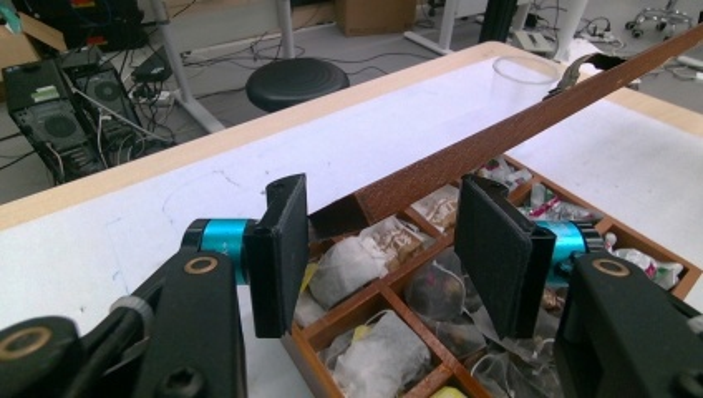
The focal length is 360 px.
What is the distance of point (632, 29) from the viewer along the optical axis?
267.8 cm

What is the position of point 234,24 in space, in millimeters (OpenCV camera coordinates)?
(-570, -852, 1742)

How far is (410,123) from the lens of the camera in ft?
1.592

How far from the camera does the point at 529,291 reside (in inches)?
2.99

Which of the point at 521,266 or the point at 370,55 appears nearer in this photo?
the point at 521,266

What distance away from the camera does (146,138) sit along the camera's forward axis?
4.958 feet

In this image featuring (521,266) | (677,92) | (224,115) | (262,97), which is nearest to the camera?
(521,266)

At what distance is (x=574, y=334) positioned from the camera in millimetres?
70

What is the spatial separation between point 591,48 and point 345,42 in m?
1.576

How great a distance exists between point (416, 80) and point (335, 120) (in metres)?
0.211

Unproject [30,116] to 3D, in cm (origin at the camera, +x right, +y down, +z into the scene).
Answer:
(-105.3, -26.9, 117.1)

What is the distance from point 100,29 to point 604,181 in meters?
2.831

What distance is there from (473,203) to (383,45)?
2605 millimetres

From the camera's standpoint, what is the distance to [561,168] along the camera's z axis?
41.9 cm

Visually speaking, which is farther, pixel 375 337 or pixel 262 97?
pixel 262 97

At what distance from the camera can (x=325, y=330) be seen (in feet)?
0.726

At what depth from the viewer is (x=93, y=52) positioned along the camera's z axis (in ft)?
4.791

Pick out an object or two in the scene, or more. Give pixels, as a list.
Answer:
- lid (514, 125)
